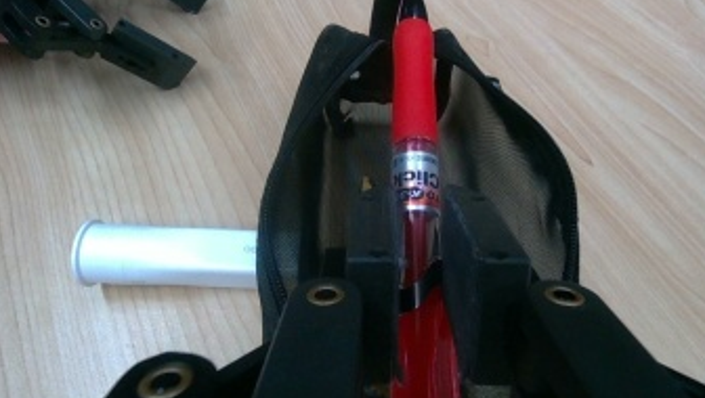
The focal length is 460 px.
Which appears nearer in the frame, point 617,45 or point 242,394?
point 242,394

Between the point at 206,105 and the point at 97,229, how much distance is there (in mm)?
95

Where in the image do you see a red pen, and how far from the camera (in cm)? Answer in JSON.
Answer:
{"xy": [416, 133], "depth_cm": 14.0}

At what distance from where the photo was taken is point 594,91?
0.261 m

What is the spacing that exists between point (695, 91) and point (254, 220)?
266 mm

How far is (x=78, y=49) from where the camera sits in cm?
21.6

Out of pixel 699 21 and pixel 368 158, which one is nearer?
pixel 368 158

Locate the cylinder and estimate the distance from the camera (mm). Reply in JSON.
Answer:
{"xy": [164, 256], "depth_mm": 180}

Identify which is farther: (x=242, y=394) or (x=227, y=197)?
(x=227, y=197)

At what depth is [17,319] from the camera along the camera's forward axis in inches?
7.30

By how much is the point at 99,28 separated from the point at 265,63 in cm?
8.5

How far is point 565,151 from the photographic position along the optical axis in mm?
236

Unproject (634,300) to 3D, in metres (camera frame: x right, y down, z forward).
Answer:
(0.123, 0.044, 0.192)

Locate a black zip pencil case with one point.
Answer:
[296,153]

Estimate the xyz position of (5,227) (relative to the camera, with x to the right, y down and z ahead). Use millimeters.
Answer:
(-154, 13, 208)

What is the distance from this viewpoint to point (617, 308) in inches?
7.47

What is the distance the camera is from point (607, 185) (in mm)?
225

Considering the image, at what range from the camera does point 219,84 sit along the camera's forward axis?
10.16 inches

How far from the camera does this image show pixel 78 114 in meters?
0.245

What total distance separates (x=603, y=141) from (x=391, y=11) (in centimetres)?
13.9
